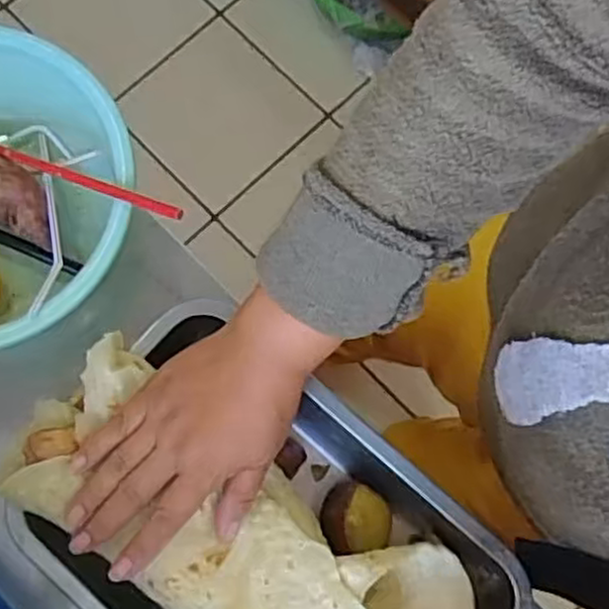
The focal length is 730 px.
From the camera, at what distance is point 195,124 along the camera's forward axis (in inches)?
58.12

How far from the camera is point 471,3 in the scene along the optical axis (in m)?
0.31

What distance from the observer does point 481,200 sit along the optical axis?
1.197ft

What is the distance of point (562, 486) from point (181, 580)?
237 mm

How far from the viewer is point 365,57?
1503 millimetres

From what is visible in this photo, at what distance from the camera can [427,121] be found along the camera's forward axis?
0.34 meters

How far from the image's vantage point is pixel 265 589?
1.478 ft

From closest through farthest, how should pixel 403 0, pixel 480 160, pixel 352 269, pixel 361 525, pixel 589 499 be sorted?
pixel 480 160
pixel 352 269
pixel 589 499
pixel 361 525
pixel 403 0

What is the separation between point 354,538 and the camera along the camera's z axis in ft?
1.59

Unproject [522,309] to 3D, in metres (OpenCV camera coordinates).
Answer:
(0.147, 0.003, 0.519)

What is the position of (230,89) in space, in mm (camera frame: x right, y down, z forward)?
(-156, -446, 1502)

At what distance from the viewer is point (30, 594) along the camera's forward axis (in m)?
0.49

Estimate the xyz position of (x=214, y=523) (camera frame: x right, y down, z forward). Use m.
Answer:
(-0.057, 0.137, 0.455)

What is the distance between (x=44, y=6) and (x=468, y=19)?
139.2 cm

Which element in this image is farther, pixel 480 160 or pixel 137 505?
pixel 137 505

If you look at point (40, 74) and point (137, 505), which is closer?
point (137, 505)

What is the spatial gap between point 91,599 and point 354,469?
19.9cm

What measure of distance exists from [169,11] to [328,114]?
40.3cm

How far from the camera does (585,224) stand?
47.1 cm

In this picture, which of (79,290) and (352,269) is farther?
(79,290)

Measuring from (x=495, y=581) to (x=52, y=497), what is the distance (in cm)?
30.0

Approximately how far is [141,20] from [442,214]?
1340 millimetres

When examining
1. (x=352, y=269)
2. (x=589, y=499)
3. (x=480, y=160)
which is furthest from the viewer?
(x=589, y=499)
